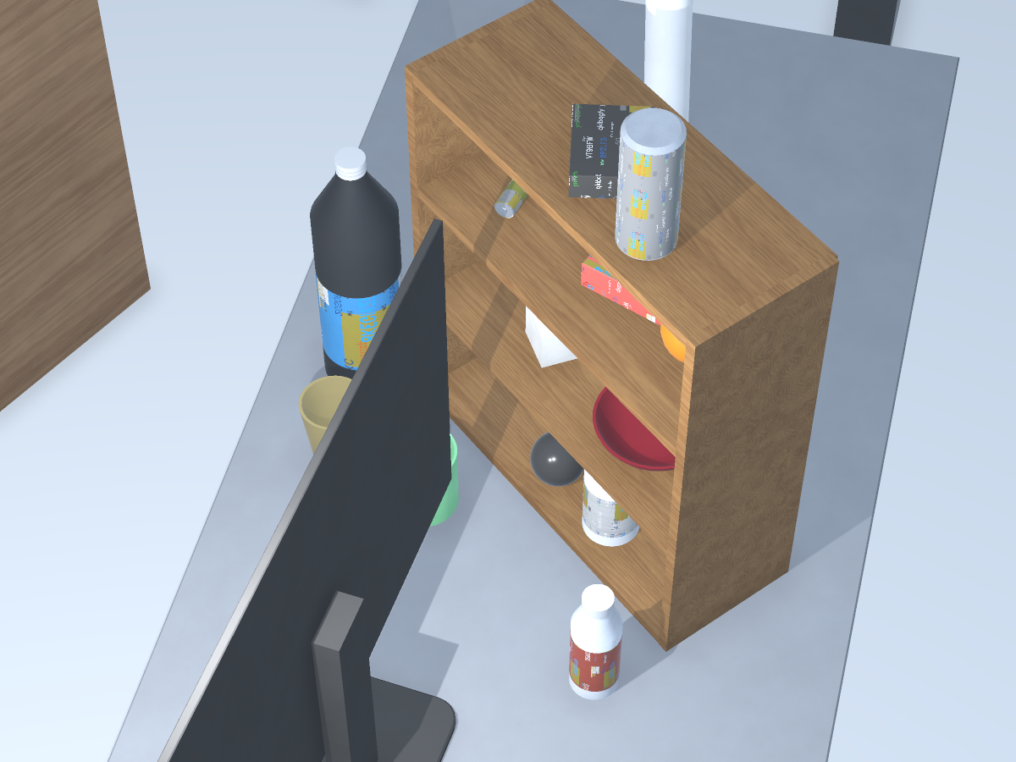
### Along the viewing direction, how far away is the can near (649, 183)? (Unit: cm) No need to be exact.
187 cm

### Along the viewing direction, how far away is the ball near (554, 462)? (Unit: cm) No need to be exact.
232 cm

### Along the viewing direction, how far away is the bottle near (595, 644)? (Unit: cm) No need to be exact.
214 cm

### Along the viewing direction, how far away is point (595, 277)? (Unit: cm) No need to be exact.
211 cm

